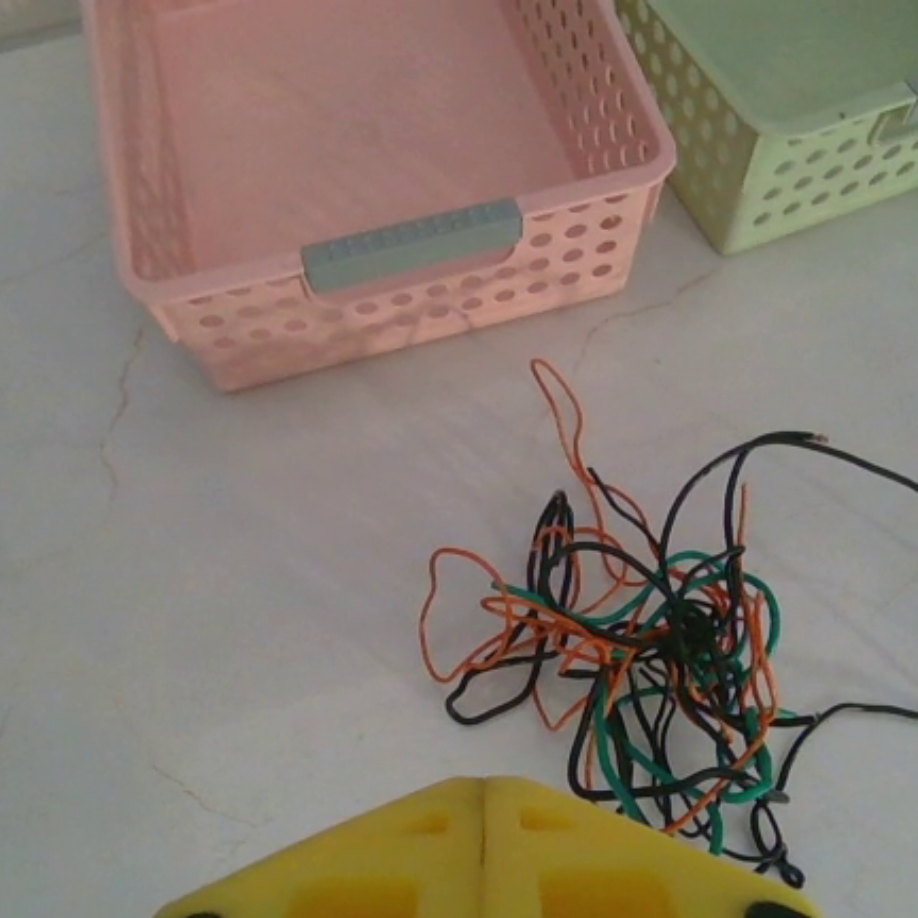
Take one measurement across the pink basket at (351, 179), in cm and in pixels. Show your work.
Real size ≈ 20.7 cm
Edge pixels: (111, 195), (657, 195)
Apparent size = 657 - 111 = 546 px
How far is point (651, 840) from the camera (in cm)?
7.5
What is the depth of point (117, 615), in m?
0.332
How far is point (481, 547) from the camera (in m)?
0.335
